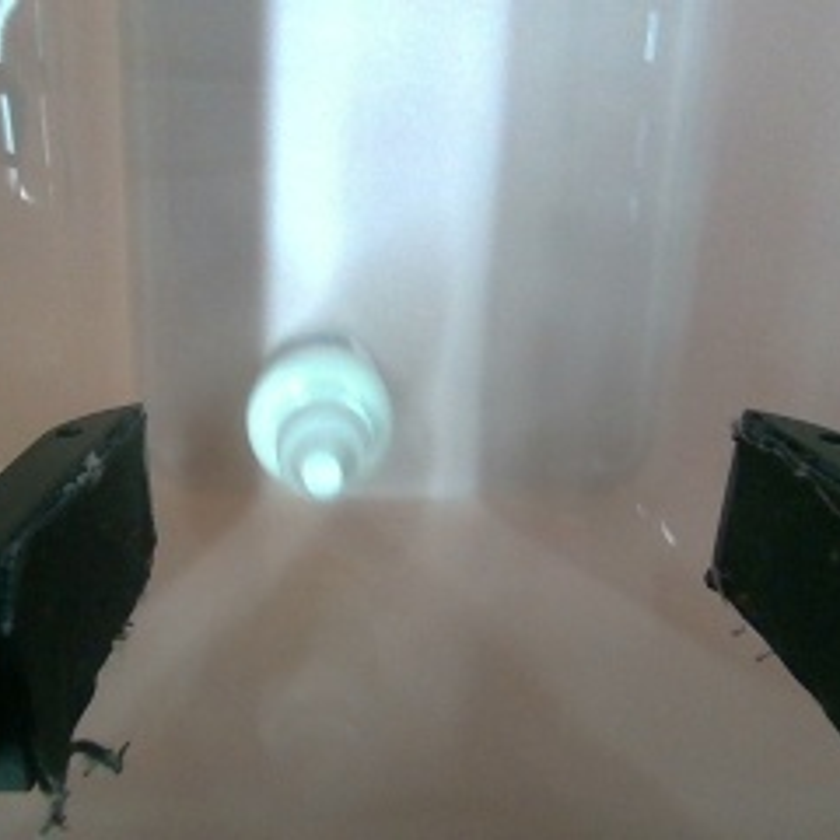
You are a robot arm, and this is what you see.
Operator: Compared to 40 millimetres, is the small white bottle wider?
Robot: No
Operator: Estimate depth: the small white bottle.
Robot: 144 millimetres, roughly.
